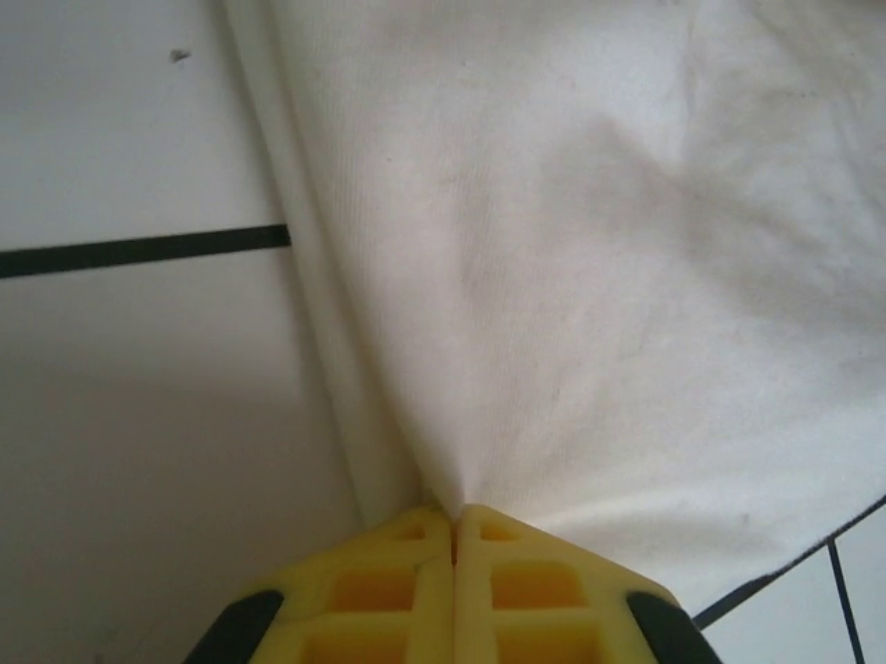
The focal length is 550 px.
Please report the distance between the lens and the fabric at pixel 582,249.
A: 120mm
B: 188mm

A

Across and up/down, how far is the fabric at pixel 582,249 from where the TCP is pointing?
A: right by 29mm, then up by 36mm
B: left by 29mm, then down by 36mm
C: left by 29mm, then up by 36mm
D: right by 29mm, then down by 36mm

A

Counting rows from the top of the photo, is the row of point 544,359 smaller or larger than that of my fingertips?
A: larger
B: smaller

B

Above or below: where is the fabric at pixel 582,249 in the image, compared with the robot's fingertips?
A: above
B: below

A

